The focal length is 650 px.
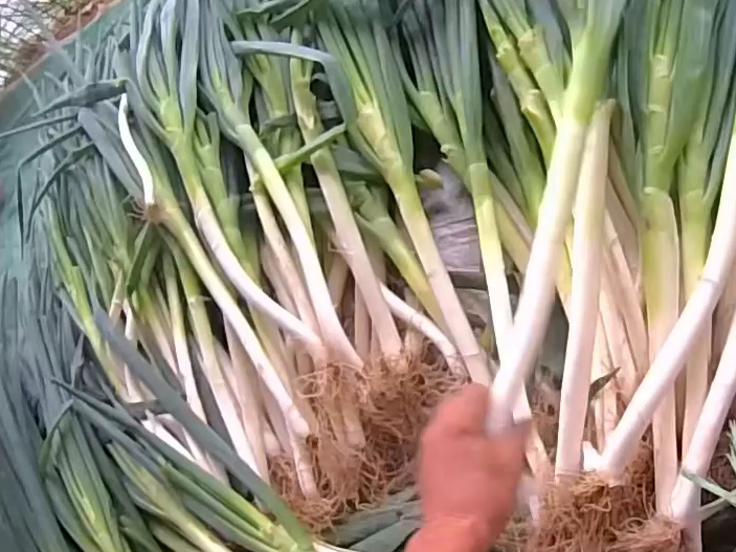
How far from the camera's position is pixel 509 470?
1.428 ft

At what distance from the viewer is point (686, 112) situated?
54.3 centimetres

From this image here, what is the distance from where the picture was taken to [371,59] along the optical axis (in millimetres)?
771

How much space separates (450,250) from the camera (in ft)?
2.45

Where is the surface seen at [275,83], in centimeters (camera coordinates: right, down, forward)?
(-13.5, -24.8, 81.8)

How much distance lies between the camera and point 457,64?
2.316 ft

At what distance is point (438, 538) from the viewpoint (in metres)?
0.40

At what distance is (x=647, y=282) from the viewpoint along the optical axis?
0.55m

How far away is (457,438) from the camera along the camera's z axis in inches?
17.36

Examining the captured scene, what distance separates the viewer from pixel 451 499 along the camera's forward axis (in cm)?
42.7
